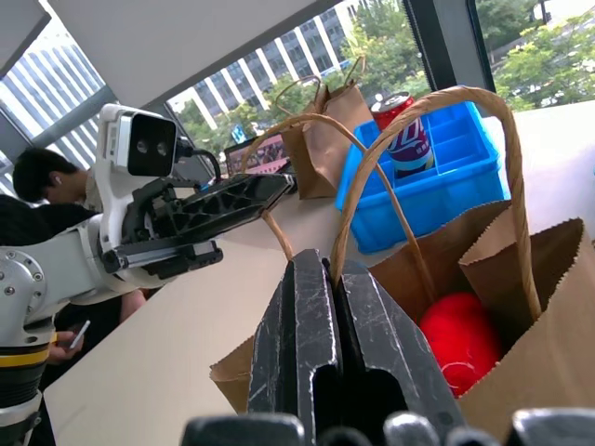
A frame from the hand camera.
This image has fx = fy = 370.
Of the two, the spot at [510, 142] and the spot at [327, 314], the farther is the spot at [510, 142].
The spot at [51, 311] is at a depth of 25.5 centimeters.
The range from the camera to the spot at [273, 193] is 20.3 centimeters.
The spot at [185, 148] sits 28.7 centimeters from the camera.
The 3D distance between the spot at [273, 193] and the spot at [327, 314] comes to 14.0 centimeters.
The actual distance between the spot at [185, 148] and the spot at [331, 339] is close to 25.5 centimeters.
